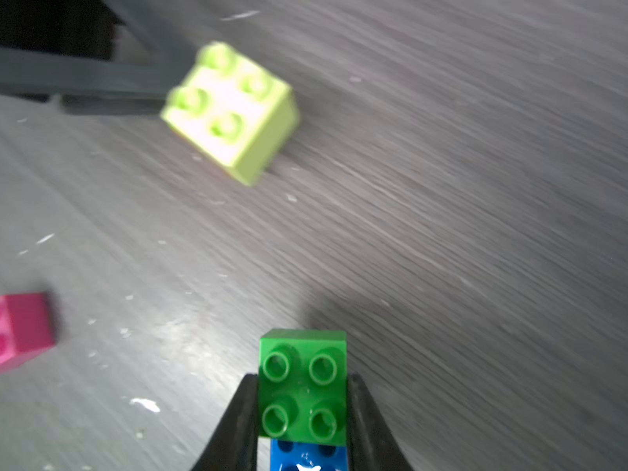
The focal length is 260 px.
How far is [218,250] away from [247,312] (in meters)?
0.034

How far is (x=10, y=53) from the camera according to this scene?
82 millimetres

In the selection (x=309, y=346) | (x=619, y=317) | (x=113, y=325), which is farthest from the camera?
(x=113, y=325)

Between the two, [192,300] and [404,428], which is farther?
[192,300]

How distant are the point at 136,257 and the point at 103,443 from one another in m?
0.090

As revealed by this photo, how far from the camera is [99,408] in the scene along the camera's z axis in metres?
0.137

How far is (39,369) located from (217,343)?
10.7cm

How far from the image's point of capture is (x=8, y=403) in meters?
0.145

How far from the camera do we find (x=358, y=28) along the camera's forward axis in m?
0.142

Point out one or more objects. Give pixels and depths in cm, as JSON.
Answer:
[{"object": "blue bar", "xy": [304, 456], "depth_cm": 9.0}, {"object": "green brick", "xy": [302, 387], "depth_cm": 8.8}]

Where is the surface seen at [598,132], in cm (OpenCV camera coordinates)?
(12.7, -4.3, 12.0)

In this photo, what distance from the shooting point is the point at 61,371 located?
0.143 meters

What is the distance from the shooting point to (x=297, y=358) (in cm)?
8.9

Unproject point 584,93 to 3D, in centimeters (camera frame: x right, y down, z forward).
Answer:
(12.4, -6.1, 12.3)

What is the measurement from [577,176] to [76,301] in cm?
25.9

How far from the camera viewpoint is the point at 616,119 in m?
0.119

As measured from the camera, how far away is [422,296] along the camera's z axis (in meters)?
0.121

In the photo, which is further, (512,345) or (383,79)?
(383,79)
